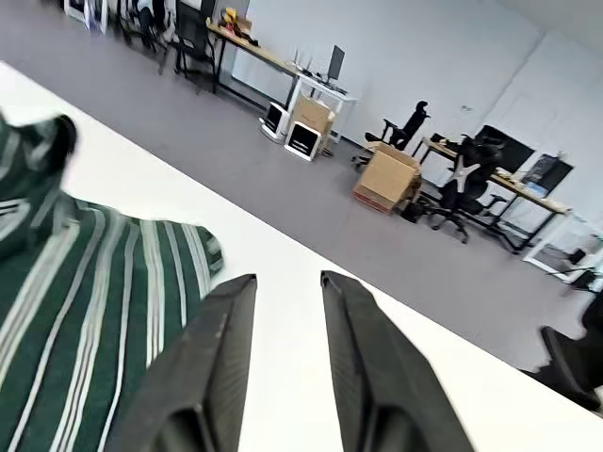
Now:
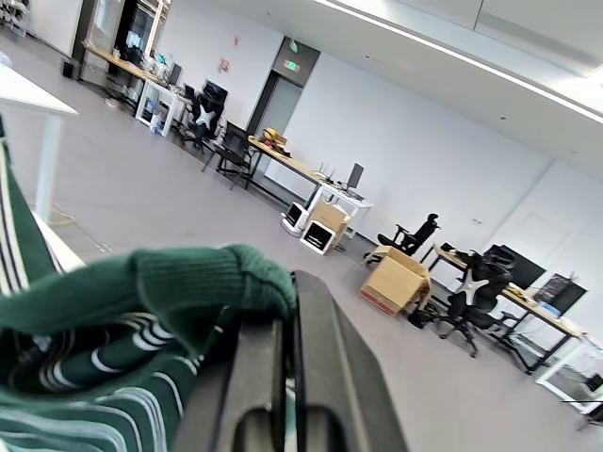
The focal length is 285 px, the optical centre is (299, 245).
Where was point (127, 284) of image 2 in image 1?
out of view
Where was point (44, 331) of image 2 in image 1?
out of view
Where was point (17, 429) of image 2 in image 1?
out of view
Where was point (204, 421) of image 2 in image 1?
on the gripper
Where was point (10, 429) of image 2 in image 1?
out of view
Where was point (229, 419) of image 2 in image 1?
on the gripper
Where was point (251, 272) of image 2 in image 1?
moved
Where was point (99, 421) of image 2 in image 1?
out of view
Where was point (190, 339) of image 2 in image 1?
on the gripper
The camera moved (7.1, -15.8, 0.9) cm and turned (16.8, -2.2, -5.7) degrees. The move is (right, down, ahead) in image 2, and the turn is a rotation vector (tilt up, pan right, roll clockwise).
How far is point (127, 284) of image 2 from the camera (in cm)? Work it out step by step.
Same point in image 1: out of view, so can't triangulate
Estimated depth ≈ 7.7 cm
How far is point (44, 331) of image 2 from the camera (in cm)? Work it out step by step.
Same point in image 1: out of view, so can't triangulate
Estimated depth ≈ 9.1 cm
